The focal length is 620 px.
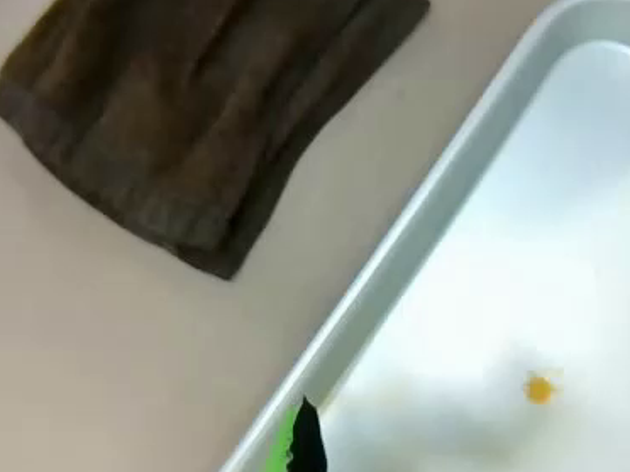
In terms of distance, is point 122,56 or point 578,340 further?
point 122,56

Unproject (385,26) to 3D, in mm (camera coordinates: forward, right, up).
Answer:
(258, 30, 92)

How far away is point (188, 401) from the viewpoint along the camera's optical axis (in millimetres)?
247

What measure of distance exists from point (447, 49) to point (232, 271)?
0.133 metres

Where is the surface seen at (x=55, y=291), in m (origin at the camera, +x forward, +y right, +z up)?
(0.260, -0.117, -0.025)

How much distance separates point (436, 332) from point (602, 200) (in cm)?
9.1

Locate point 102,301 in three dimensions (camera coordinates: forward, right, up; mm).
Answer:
(257, -93, -28)

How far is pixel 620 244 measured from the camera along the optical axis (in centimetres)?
23.8

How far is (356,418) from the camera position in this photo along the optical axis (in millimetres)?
239

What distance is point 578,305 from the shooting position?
0.236 m

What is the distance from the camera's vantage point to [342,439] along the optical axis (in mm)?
238

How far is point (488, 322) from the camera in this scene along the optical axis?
0.239 meters

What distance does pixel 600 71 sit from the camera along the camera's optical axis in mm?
250

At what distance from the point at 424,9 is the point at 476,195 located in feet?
0.288

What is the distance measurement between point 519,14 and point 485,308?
13.5 centimetres

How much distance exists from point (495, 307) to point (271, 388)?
0.314ft

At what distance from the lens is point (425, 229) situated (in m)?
0.237

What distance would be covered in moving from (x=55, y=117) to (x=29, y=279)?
0.242 ft

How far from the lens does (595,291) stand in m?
0.236
